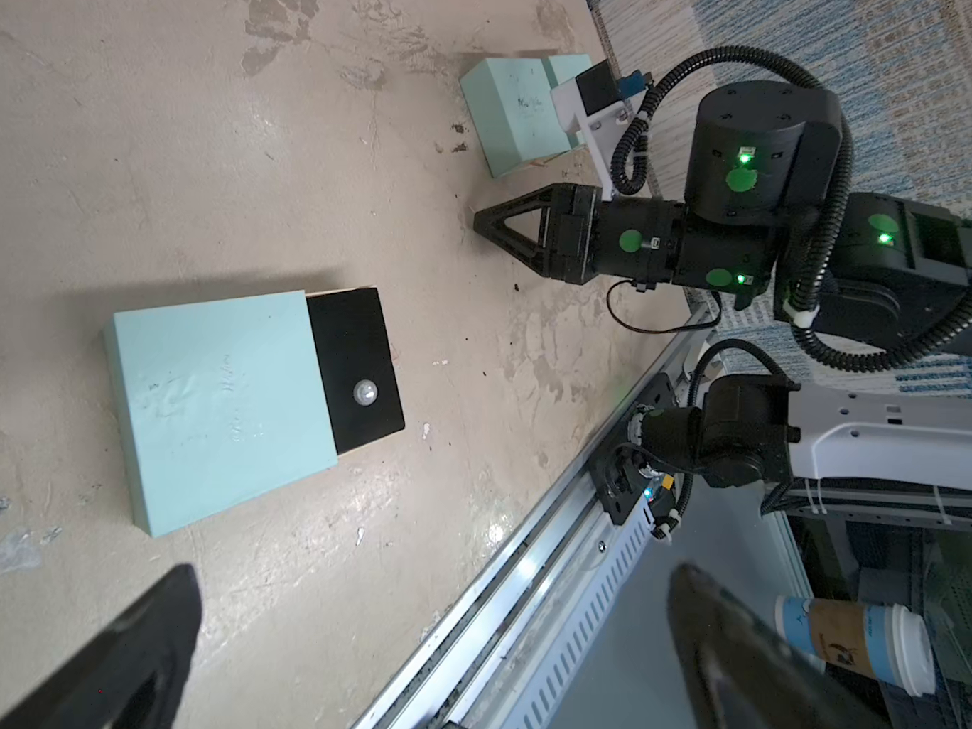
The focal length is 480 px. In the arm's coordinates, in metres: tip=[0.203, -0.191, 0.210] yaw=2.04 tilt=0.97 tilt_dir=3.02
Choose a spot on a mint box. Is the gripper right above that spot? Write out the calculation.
Mint box: pixel (219, 405)
Spot straight below the gripper: (214, 514)
Offset right in the image: about -0.004 m
Offset up in the image: about 0.045 m
Image right, in the arm's axes = (cos(yaw), sin(yaw)) = (cos(2.04), sin(2.04)) = (-0.452, 0.892)
Image up, in the arm's axes = (-sin(yaw), cos(yaw)) = (-0.892, -0.452)
Move = offset right * image right + offset up * image up = -0.004 * (-0.452, 0.892) + 0.045 * (-0.892, -0.452) = (-0.038, -0.024) m
New position = tip + move = (0.203, -0.191) + (-0.038, -0.024) = (0.165, -0.215) m
Length of the move = sqrt((-0.038)^2 + (-0.024)^2) = 0.045 m
Lined up (within 0.02 m)? 0.045 >= 0.02, so no
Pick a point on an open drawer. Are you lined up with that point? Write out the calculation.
Open drawer: pixel (350, 331)
Spot straight below the gripper: (214, 514)
Offset right in the image: about 0.065 m
Offset up in the image: about 0.089 m
Image right, in the arm's axes = (cos(yaw), sin(yaw)) = (cos(2.04), sin(2.04)) = (-0.452, 0.892)
Image up, in the arm's axes = (-sin(yaw), cos(yaw)) = (-0.892, -0.452)
Move = offset right * image right + offset up * image up = 0.065 * (-0.452, 0.892) + 0.089 * (-0.892, -0.452) = (-0.109, 0.018) m
New position = tip + move = (0.203, -0.191) + (-0.109, 0.018) = (0.094, -0.173) m
Length of the move = sqrt((-0.109)^2 + 0.018^2) = 0.110 m
Lined up (within 0.02 m)? 0.110 >= 0.02, so no
